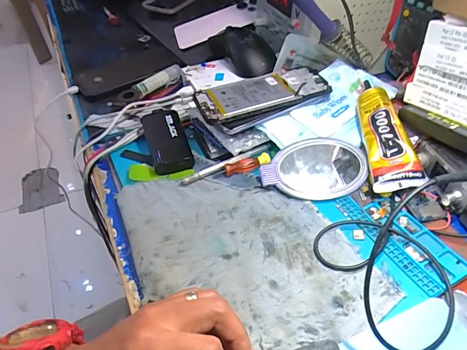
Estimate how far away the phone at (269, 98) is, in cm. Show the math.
Opposite edges: (198, 110), (323, 78)
Real size parallel to the image plane ≈ 16.3 cm
Size in pixels = √((323 - 198)² + (110 - 78)²) = 129 px
Focal length ≈ 360 px
Distance from the camera = focal length × real size / size in pixels = 360 × 16.3 / 129 = 45.5 cm
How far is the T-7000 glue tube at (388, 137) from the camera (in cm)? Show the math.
Opposite edges: (364, 80), (414, 186)
Real size parallel to the image plane ≈ 13.6 cm
Size in pixels = √((414 - 364)² + (186 - 80)²) = 117 px
Distance from the camera = focal length × real size / size in pixels = 360 × 13.6 / 117 = 41.8 cm
